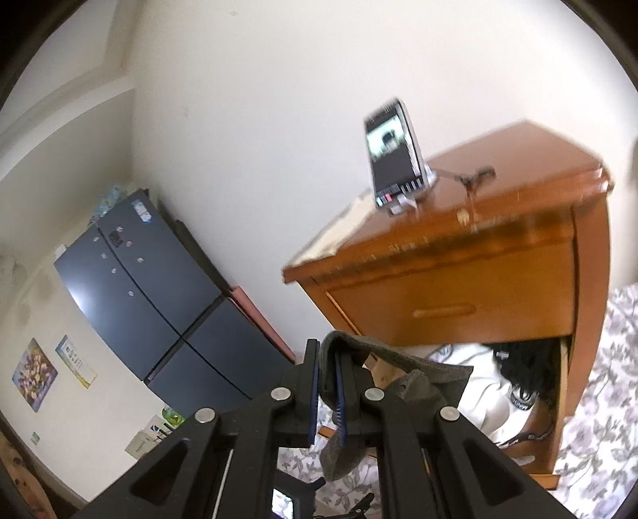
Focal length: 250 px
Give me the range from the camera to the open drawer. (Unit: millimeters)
238mm

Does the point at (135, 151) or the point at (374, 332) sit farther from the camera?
The point at (135, 151)

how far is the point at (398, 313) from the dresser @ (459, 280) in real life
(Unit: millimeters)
124mm

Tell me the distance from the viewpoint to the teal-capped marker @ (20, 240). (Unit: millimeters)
The camera can't see the teal-capped marker from here.

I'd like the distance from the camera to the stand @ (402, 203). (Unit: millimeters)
264mm

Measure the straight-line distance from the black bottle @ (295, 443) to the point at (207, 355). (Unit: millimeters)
I don't see any black bottle in this image.

